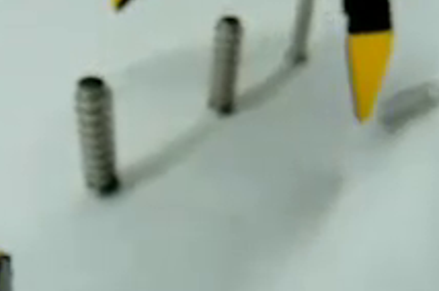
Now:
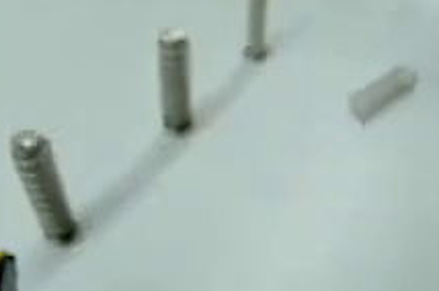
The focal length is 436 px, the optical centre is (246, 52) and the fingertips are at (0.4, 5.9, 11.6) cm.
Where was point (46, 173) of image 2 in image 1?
[104, 117]
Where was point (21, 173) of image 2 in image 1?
[79, 114]
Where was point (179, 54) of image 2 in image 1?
[234, 37]
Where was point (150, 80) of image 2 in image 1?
[199, 65]
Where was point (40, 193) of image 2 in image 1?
[92, 138]
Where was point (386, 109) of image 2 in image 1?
[414, 119]
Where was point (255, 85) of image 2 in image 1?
[294, 85]
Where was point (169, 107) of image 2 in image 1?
[215, 89]
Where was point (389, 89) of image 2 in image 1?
[419, 101]
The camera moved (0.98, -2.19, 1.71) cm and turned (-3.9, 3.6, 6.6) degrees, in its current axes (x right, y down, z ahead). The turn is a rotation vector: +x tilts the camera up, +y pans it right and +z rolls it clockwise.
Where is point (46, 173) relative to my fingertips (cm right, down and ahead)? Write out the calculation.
Same point in image 1: (104, 117)
Lens distortion: too large to triangulate
Depth by eye ≈ 14.3 cm
Right of the camera ≈ -7.3 cm
Down from the camera ≈ 4.4 cm
Offset = (right, down, depth) - fingertips = (-7.3, 4.4, 14.3) - (0.4, 5.9, 11.6) = (-7.7, -1.5, 2.7) cm
Between the fingers? no
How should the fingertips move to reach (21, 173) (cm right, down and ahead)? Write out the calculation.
Same point in image 1: (79, 114)
Lens distortion: too large to triangulate
Depth by eye ≈ 14.0 cm
Right of the camera ≈ -8.2 cm
Down from the camera ≈ 4.4 cm
Offset = (right, down, depth) - fingertips = (-8.2, 4.4, 14.0) - (0.4, 5.9, 11.6) = (-8.6, -1.5, 2.4) cm
Between the fingers? no
